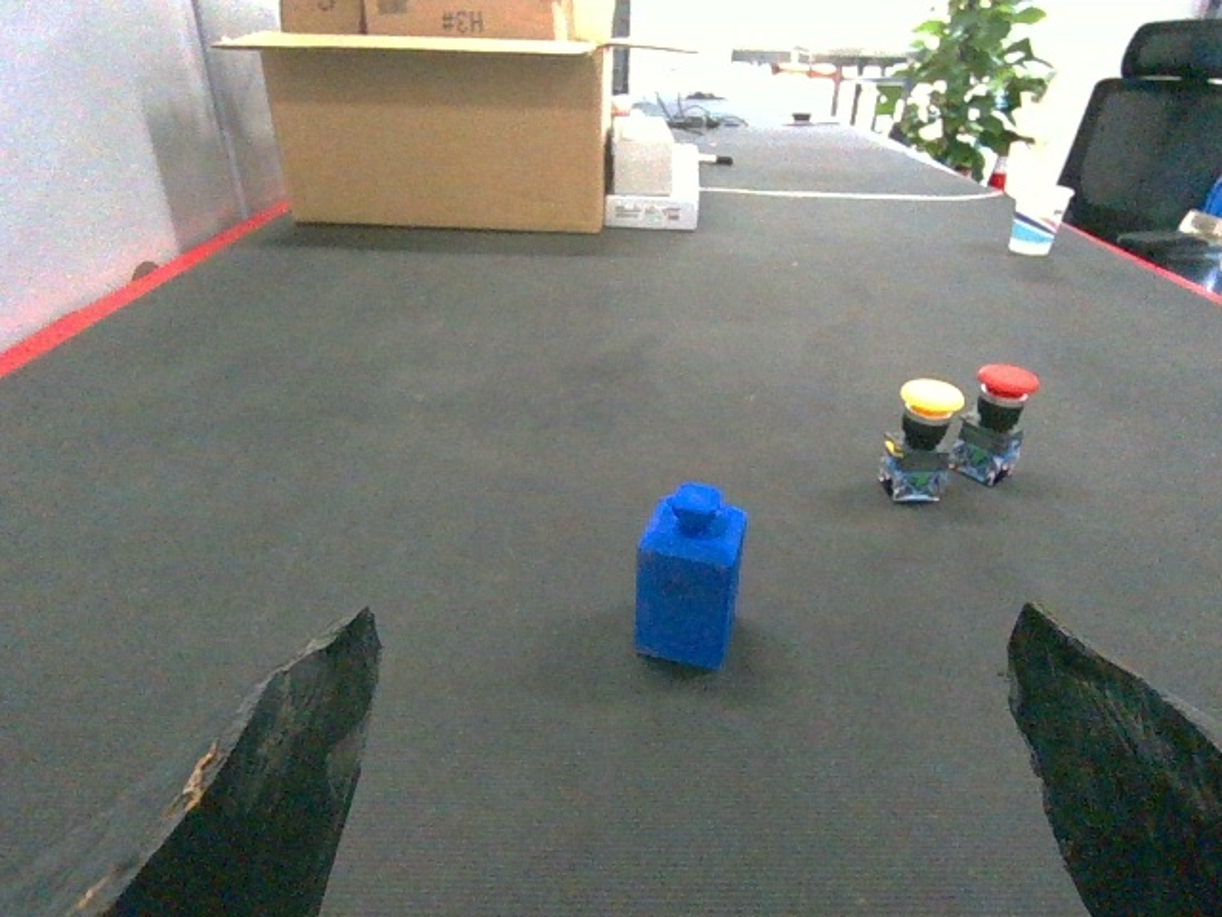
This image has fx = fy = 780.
<question>2 cm wide hole, the blue bin seen at [690, 553] pass or not
Options: Yes | No</question>
<answer>No</answer>
<question>What's the 3D distance the red edge strip seen at [73, 323] to the blue bin seen at [690, 553]?
Options: 44 cm | 78 cm | 137 cm</question>
<answer>78 cm</answer>
<question>Give me the depth of the blue bin seen at [690, 553].
Options: 36 cm | 17 cm</question>
<answer>36 cm</answer>
